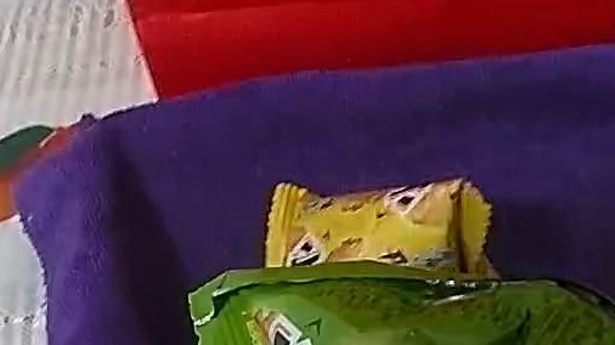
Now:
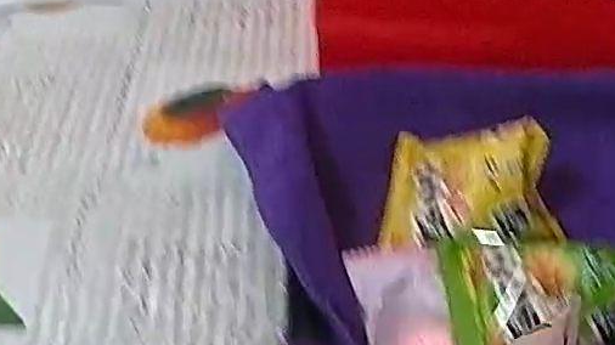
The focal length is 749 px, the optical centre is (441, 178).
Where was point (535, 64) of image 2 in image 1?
[475, 47]
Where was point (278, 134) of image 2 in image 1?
[79, 214]
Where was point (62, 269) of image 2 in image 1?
out of view
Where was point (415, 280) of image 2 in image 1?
out of view
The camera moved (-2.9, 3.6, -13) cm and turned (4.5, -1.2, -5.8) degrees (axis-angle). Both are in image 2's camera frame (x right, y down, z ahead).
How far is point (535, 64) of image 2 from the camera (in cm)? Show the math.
Match in image 1: (475, 47)
Lens distortion: small
Corrected for the turn = (475, 47) rotated by (-4.5, 1.2, 5.8) degrees = (500, 112)
Shift in y = 112 − 64 = 48 px
Pixels from centre = 112 − 178 = -66 px
Depth = (focal length × move down − pixels from centre × move ahead) ÷ shift = (749 × 3.6 − (-66) × (-13)) ÷ 48 = (2696.4 − 858) ÷ 48 = 1838.4 ÷ 48 = 38.3 cm
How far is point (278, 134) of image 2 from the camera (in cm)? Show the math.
Match in image 1: (79, 214)
Lens distortion: too large to triangulate
Depth by eye ≈ 32.2 cm
